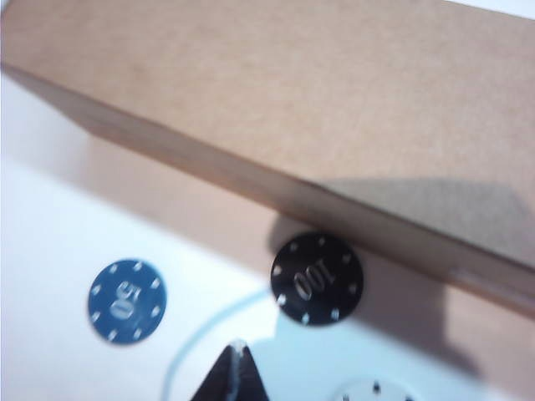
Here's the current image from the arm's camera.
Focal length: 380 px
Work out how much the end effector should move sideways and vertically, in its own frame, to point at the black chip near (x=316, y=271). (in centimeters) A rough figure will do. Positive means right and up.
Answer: [3, -3]
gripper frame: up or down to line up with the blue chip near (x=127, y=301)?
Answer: down
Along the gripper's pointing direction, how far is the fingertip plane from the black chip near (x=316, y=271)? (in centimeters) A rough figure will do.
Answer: 6
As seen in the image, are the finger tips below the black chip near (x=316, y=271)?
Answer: yes
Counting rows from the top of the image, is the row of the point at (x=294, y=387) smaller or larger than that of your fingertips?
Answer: larger
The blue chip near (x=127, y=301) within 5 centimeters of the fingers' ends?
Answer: no
